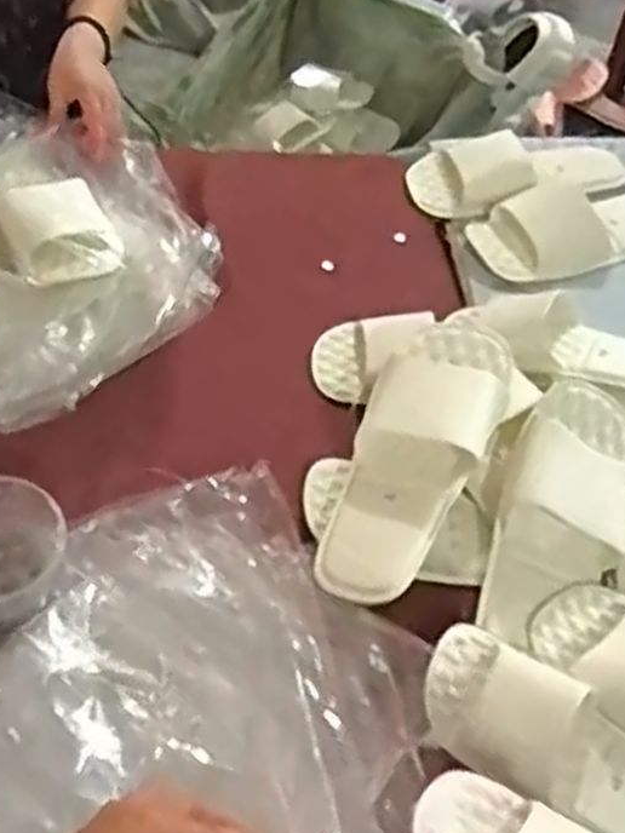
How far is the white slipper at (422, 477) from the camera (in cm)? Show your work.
Edges: (470, 325), (347, 601)
True span across the view ≈ 25.5 cm
Span in the image = sqrt((470 - 347)^2 + (601 - 325)^2) = 302 px
Focal length ≈ 960 px
Distance = focal length * true span / span in the image = 960 * 25.5 / 302 = 81.1 cm
